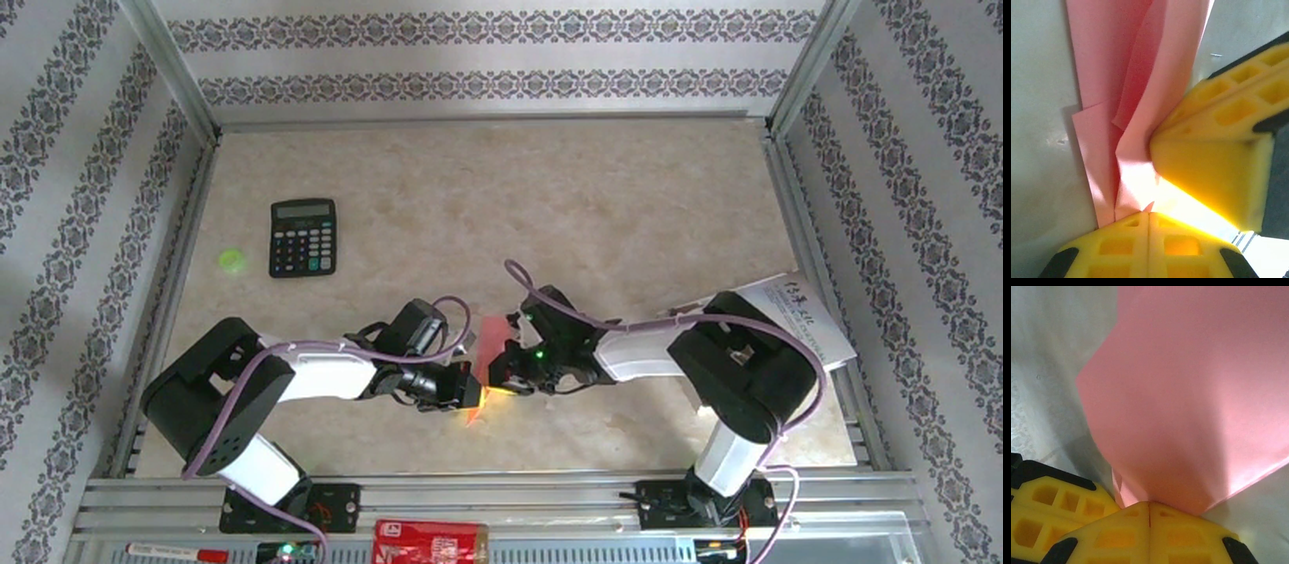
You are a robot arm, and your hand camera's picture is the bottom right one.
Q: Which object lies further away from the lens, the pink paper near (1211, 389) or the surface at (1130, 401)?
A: surface at (1130, 401)
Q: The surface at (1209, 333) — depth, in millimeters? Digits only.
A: 53
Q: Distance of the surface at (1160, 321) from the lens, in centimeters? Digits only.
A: 6.2
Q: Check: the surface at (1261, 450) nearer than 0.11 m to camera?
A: Yes.
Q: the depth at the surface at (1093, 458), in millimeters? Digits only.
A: 125
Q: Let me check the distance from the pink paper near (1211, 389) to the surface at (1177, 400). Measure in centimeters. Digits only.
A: 1.2
